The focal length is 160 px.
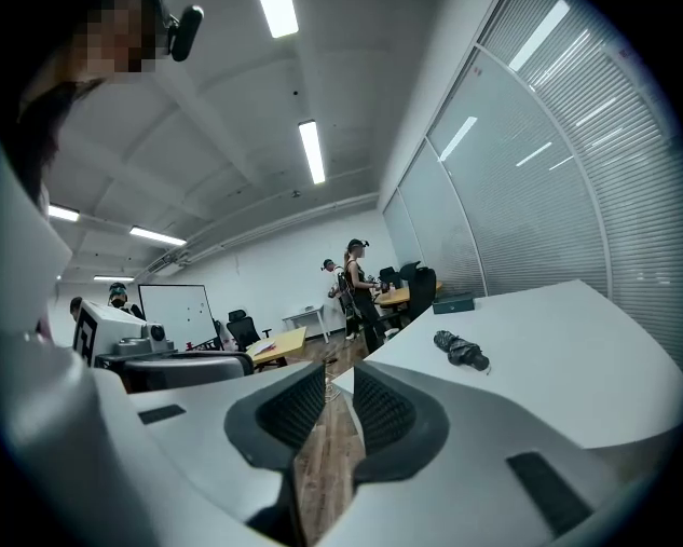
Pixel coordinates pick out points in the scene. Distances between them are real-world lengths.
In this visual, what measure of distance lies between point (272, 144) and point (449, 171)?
8.797ft

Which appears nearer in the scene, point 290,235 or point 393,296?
point 393,296

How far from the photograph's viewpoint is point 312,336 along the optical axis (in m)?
3.435

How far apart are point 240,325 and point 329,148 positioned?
11.678ft

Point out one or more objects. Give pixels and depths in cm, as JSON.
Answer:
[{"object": "umbrella", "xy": [461, 351], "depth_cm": 39.2}]

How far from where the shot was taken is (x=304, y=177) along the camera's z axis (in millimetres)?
3253

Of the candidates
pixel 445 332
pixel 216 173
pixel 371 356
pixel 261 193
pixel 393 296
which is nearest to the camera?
pixel 445 332

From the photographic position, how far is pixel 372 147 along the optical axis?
2.667m

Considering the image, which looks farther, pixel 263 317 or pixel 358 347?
pixel 263 317

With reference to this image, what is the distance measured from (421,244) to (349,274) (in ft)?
4.044

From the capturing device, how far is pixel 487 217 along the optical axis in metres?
1.045

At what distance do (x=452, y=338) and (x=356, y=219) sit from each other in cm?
341.9

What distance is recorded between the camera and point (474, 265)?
1344 millimetres

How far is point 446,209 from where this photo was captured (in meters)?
1.530

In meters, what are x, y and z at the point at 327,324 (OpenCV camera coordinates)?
(-0.306, 1.103, 3.438)

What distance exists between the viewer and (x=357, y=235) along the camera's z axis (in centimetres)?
354.3

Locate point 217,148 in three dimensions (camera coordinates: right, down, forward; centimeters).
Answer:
(-196.2, -198.6, 183.3)

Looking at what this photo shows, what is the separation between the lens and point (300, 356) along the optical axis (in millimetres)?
2634
